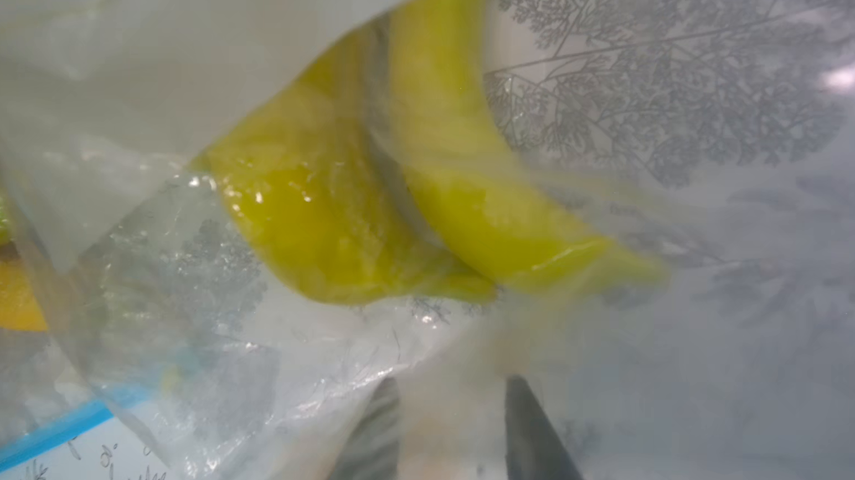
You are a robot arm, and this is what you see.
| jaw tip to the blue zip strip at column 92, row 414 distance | 0.207 m |
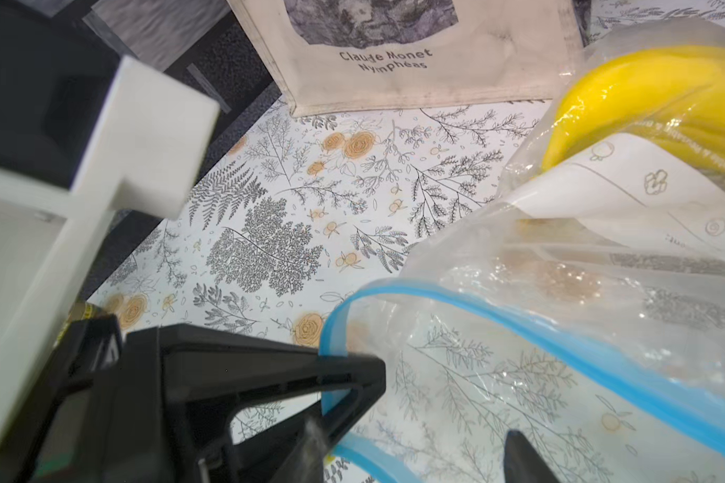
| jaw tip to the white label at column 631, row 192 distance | 0.155 m |
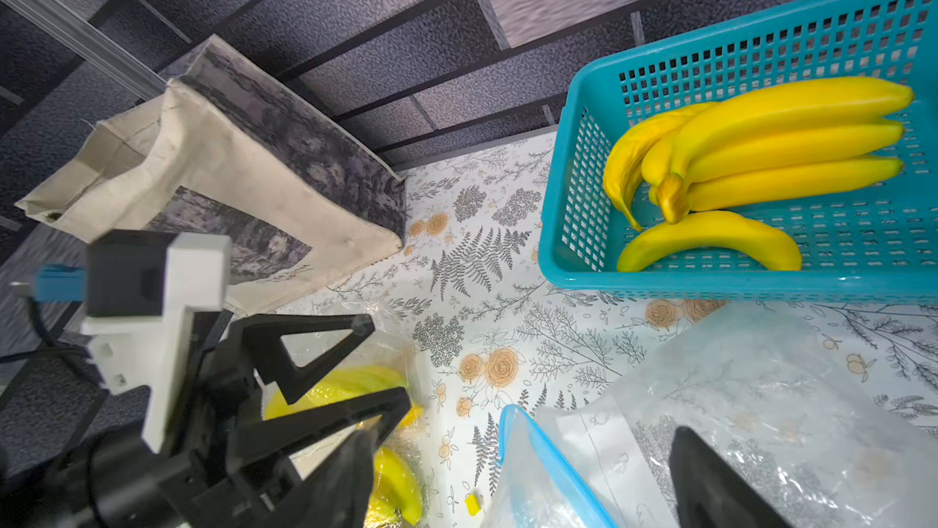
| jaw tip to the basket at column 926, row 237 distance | 0.383 m |
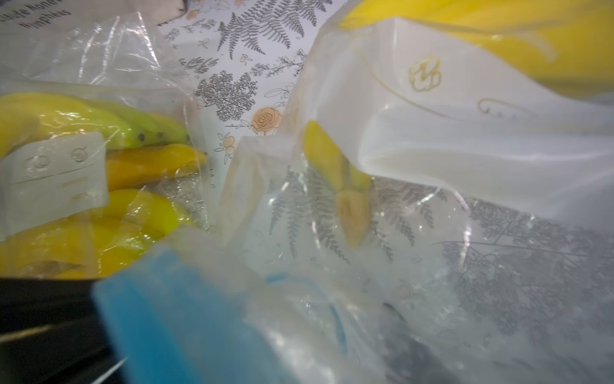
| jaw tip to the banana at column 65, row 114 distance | 0.210 m |
